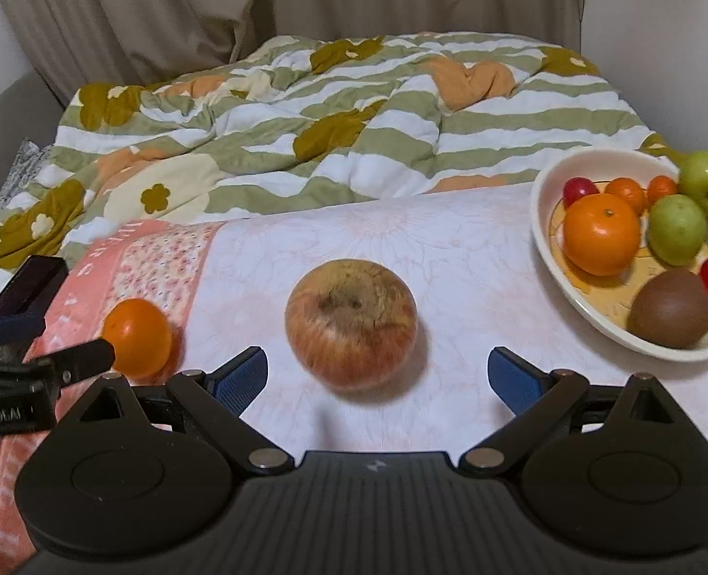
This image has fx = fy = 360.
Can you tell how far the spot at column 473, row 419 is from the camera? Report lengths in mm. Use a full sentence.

The depth of the spot at column 473, row 419 is 191mm.

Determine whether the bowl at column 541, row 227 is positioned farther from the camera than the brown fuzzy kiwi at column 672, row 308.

yes

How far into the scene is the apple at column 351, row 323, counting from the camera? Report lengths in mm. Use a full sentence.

Along the camera's viewing axis, the apple at column 351, row 323 is 173mm out.

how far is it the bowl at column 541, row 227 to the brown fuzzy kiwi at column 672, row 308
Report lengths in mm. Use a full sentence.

distance from the bowl at column 541, row 227 to the brown fuzzy kiwi at column 672, row 308 is roughly 103mm

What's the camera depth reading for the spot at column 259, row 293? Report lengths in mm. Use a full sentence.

The estimated depth of the spot at column 259, row 293 from the camera is 268mm.

